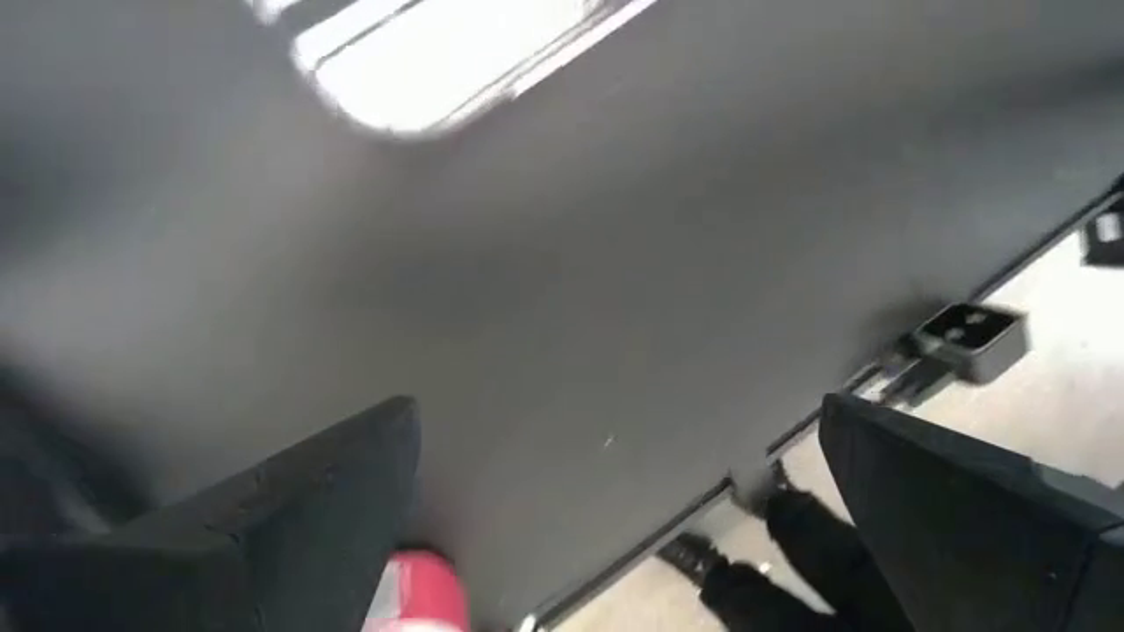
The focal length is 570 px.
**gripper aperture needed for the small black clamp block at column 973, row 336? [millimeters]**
approximately 68 millimeters

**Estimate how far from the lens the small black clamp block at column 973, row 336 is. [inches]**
approximately 13.2 inches

